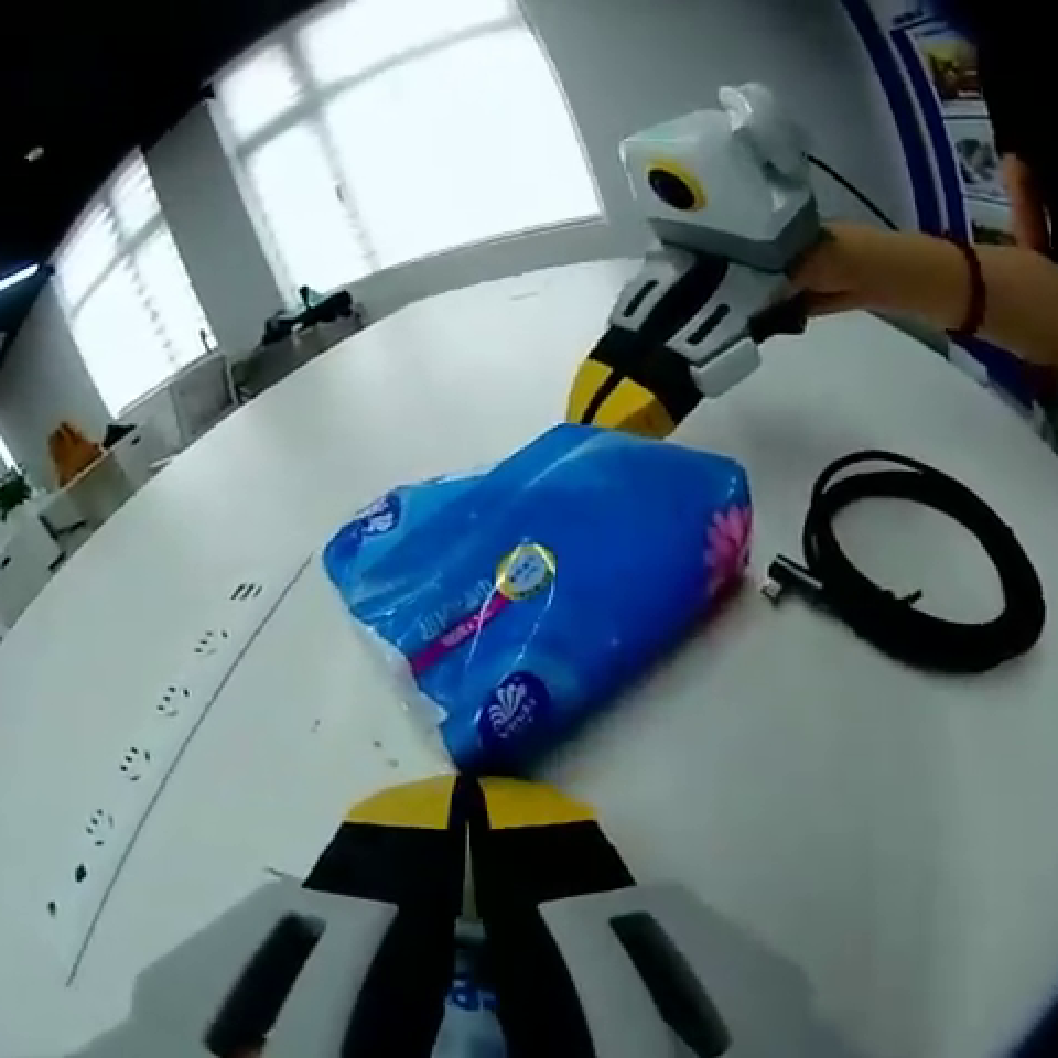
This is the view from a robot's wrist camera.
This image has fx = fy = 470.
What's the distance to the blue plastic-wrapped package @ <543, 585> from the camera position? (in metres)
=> approximately 0.135m
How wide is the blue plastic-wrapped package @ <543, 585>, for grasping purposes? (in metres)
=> approximately 0.082m
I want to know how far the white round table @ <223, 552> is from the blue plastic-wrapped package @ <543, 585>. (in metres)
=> approximately 0.302m
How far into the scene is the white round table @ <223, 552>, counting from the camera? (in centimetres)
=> approximately 33.7cm
